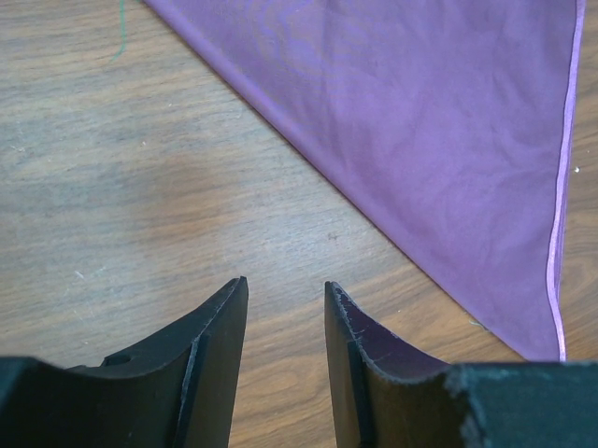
What is the remaining forward travel for the fingers to reach the plain plum-purple cloth napkin at pixel <431, 106> (m)? Tell me briefly.
0.18 meters forward.
Estimate how far the plain plum-purple cloth napkin at pixel <431, 106> sits to the left or right of the gripper tips. (Unit: m) Tell me briefly.
From here, 0.11 meters right.
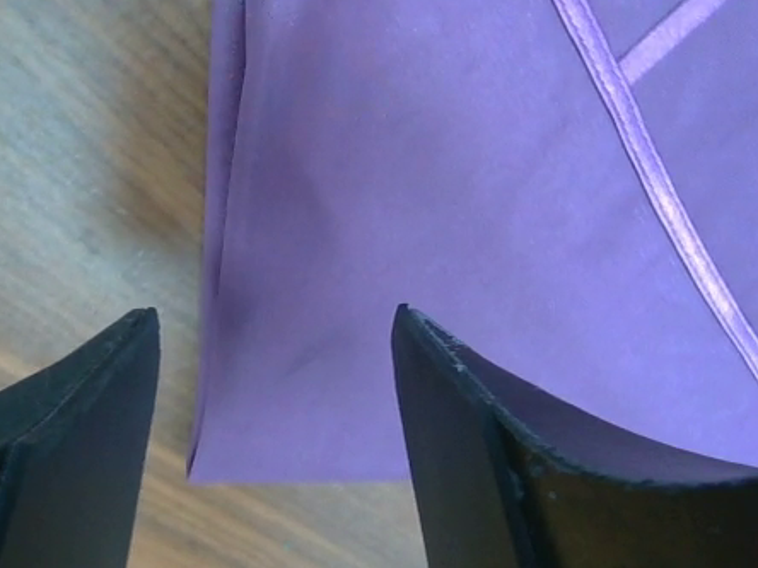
What is the remaining forward travel for the fingers to reach the plain plum-purple cloth napkin at pixel <511, 69> (m)? Tell me briefly.
0.07 meters forward.
Estimate how far the plain plum-purple cloth napkin at pixel <511, 69> sits to the left or right of the gripper tips. (Unit: m) Tell me briefly.
From here, 0.06 meters right.
